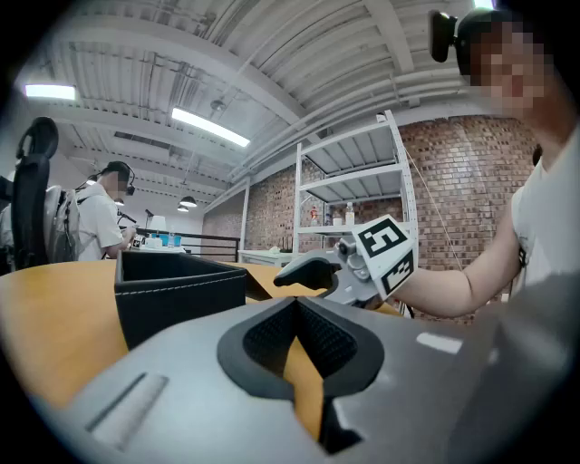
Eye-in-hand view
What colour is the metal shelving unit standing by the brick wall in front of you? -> The shelving unit is white.
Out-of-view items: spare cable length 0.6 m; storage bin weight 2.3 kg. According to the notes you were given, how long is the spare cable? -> The spare cable is 0.6 m long.
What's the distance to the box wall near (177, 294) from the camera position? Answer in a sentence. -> The range from the camera to the box wall near (177, 294) is 10.9 cm.
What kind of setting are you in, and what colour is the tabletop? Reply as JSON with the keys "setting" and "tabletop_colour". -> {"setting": "indoor workspace", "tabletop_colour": "yellow-orange"}
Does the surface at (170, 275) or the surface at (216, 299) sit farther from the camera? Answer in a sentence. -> Measured from the camera, the farther of the surface at (170, 275) and the surface at (216, 299) is the surface at (170, 275).
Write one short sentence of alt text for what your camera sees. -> A fisheye view over a gripper shows a black open container on a table, with a person at the right holding another gripper in a large indoor room.
